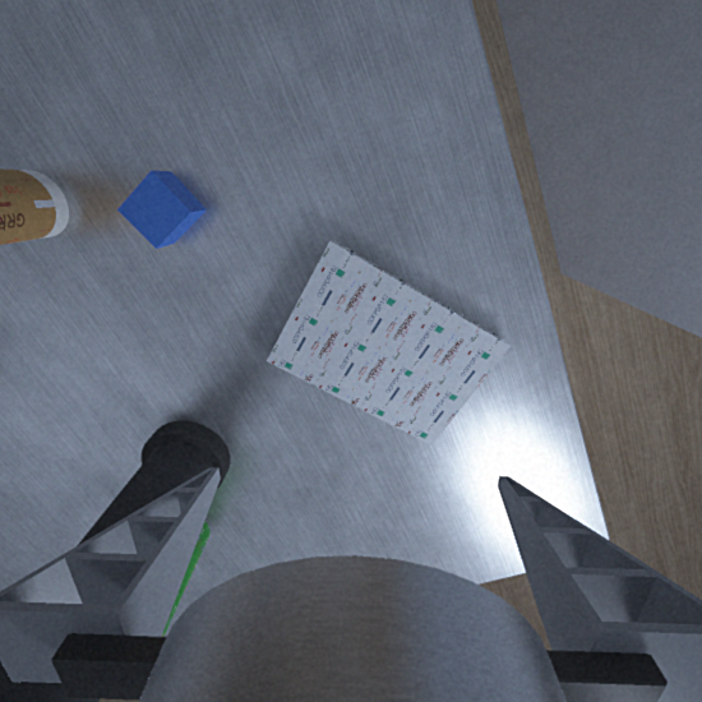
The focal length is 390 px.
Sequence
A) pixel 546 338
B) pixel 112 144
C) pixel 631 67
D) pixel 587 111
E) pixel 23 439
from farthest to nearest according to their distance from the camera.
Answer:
pixel 587 111, pixel 631 67, pixel 23 439, pixel 546 338, pixel 112 144

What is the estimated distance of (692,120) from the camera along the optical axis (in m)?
0.573

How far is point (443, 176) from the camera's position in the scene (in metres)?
0.312

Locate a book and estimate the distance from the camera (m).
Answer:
(384, 345), 0.354 m

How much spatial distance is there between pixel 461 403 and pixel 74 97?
0.410 metres

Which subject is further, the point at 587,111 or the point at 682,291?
the point at 587,111

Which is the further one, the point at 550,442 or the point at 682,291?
the point at 682,291

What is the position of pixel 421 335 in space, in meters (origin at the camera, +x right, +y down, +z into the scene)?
(0.063, -0.014, 0.349)

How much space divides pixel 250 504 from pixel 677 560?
84.53 inches

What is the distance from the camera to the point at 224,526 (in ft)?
1.546

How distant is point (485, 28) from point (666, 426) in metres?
1.474

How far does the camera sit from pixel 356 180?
1.037 ft

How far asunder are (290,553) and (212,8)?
535 mm

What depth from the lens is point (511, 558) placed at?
1.548ft

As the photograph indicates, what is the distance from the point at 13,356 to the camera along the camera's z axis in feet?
1.288

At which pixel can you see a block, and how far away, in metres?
[161, 208], 0.300 metres

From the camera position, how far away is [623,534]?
1.683 m

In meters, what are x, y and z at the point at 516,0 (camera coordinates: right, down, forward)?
(0.387, -0.819, 0.911)

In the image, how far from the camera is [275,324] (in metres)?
0.368
